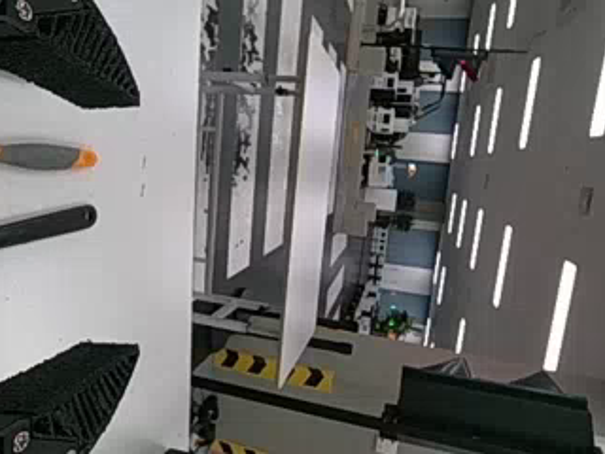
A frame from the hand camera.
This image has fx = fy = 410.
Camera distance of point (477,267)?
roughly 774.6 cm
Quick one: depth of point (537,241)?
roughly 487.2 cm
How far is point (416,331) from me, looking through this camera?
roughly 1225.5 cm
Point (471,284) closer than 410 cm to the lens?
no
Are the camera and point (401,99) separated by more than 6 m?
yes
